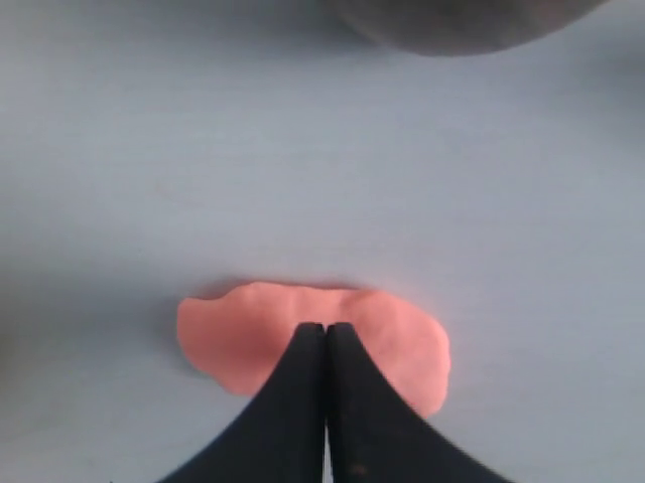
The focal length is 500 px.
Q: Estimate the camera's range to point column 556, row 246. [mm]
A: About 134 millimetres
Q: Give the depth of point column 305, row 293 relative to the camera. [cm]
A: About 14.0 centimetres
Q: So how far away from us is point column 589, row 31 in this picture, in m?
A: About 0.121 metres
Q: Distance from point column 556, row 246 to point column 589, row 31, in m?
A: About 0.054 metres
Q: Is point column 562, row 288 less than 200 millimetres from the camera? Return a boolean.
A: True
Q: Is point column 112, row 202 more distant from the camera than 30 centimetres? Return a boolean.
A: False
